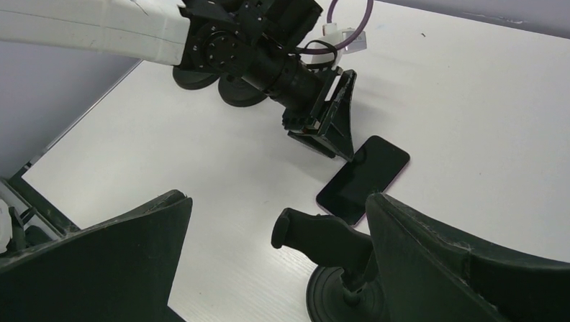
**Question:** Compute the depth of point (18, 222) in camera coordinates. Use centimeters. A rough figure will do. Digits only.
**Answer:** 40

**Question:** Estimate depth: point (78, 159). Use centimeters. A rough figure will do. Digits only.
**Answer:** 58

**Question:** What's the depth of point (261, 241) in this frame (centimeters)? A rough figure will do. Digits only.
**Answer:** 44

